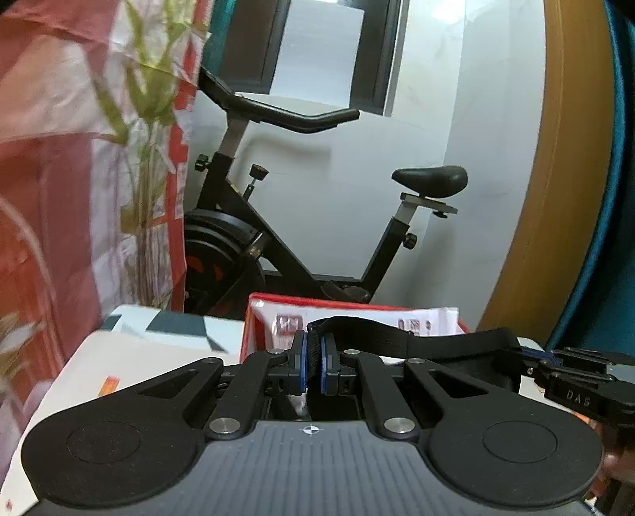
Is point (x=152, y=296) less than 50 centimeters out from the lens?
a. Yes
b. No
b
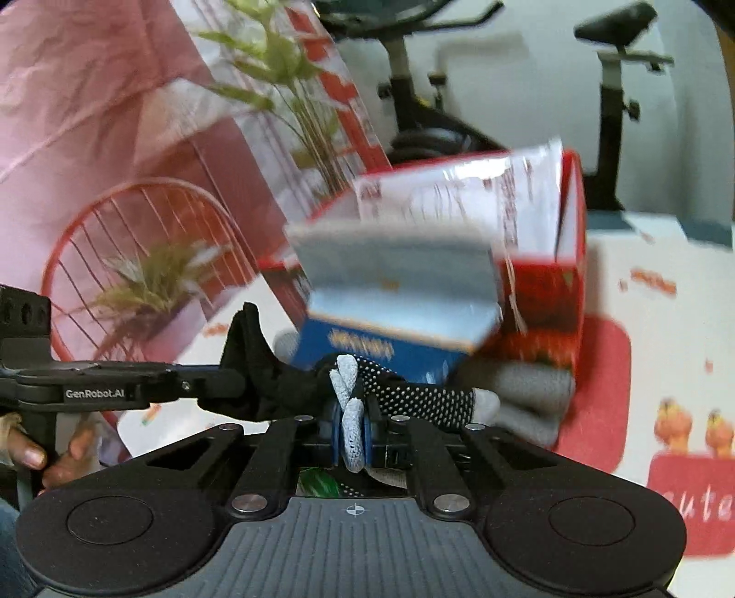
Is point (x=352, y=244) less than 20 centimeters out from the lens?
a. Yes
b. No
b
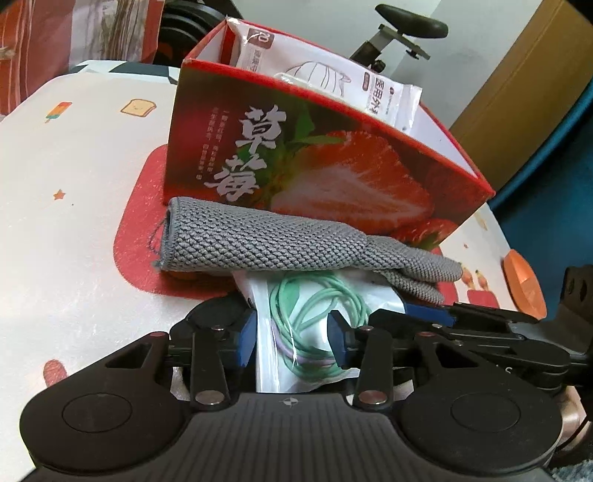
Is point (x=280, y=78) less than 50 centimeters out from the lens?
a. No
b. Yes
b
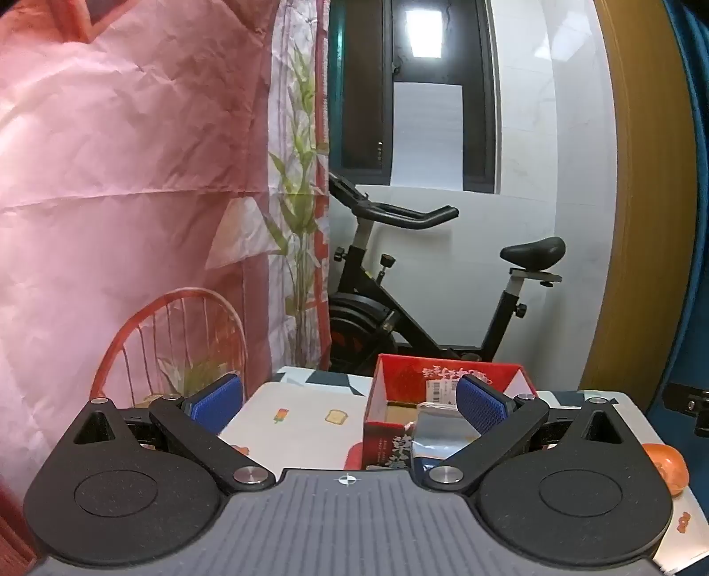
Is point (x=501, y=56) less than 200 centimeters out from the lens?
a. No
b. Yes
b
